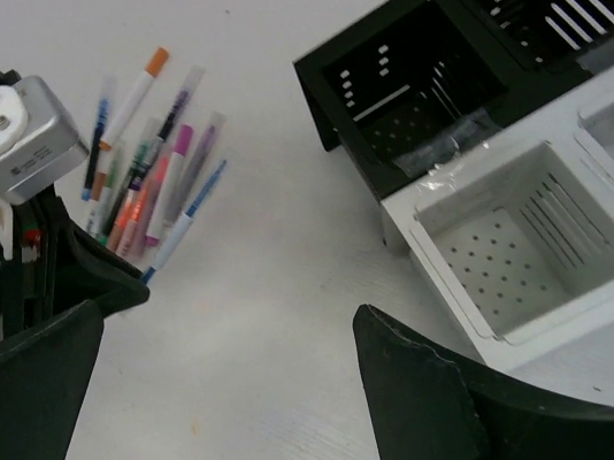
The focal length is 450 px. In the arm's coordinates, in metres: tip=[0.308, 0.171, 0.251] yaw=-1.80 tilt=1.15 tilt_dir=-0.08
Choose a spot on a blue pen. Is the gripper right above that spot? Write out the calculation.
Blue pen: at (160, 259)
Spot straight below the gripper: (329, 349)
Error right in the picture ≈ -0.138 m
Error up in the picture ≈ 0.076 m
Picture right, in the arm's axes = (cos(yaw), sin(yaw)) = (cos(-1.80), sin(-1.80)) = (-0.227, -0.974)
Picture up, in the arm's axes = (-sin(yaw), cos(yaw)) = (0.974, -0.227)
Move = error right * picture right + error up * picture up = -0.138 * (-0.227, -0.974) + 0.076 * (0.974, -0.227) = (0.105, 0.117) m
New position = tip + move = (0.308, 0.171) + (0.105, 0.117) = (0.413, 0.288) m
Length of the move = sqrt(0.105^2 + 0.117^2) = 0.157 m
Lined up (within 0.02 m)? 0.157 >= 0.02, so no
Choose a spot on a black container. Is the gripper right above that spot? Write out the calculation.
Black container: at (421, 81)
Spot straight below the gripper: (329, 349)
Error right in the picture ≈ 0.084 m
Error up in the picture ≈ 0.199 m
Picture right, in the arm's axes = (cos(yaw), sin(yaw)) = (cos(-1.80), sin(-1.80)) = (-0.227, -0.974)
Picture up, in the arm's axes = (-sin(yaw), cos(yaw)) = (0.974, -0.227)
Move = error right * picture right + error up * picture up = 0.084 * (-0.227, -0.974) + 0.199 * (0.974, -0.227) = (0.175, -0.127) m
New position = tip + move = (0.308, 0.171) + (0.175, -0.127) = (0.483, 0.044) m
Length of the move = sqrt(0.175^2 + (-0.127)^2) = 0.216 m
Lined up (within 0.02 m)? 0.216 >= 0.02, so no
